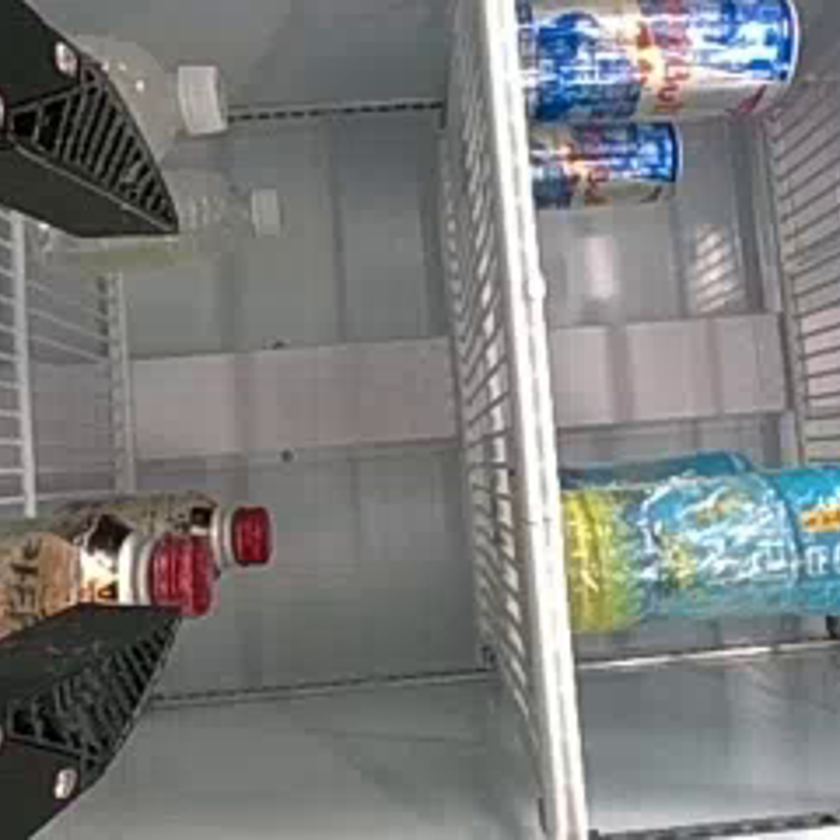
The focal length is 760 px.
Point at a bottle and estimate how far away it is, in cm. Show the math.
Location: (757, 544)
Edge pixels: (767, 474), (778, 614)
Size in the image = sqrt((778 - 767)**2 + (614 - 474)**2) = 140 px
Real size ~ 6.3 cm
Distance from the camera = focal length * real size / size in the image = 760 * 6.3 / 140 = 34.2 cm
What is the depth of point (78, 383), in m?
0.616
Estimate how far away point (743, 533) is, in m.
0.333
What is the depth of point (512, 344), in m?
0.295
